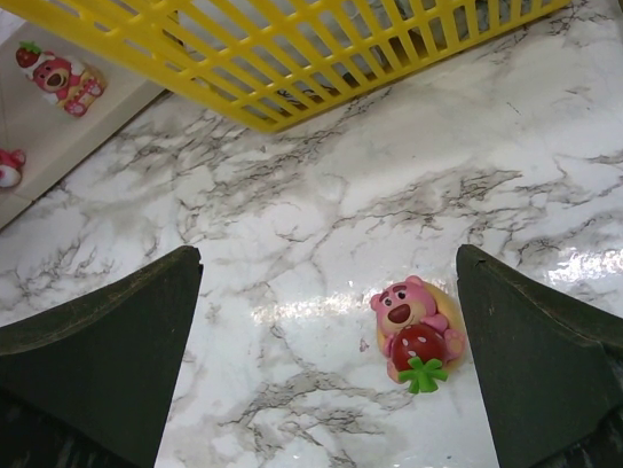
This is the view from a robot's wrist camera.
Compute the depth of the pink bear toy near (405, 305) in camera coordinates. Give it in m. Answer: 0.260 meters
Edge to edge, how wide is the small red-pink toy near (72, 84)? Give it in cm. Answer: 4.5 centimeters
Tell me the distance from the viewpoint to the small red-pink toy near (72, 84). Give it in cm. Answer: 43.7 centimeters
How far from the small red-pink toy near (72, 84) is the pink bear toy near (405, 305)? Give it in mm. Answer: 391 millimeters
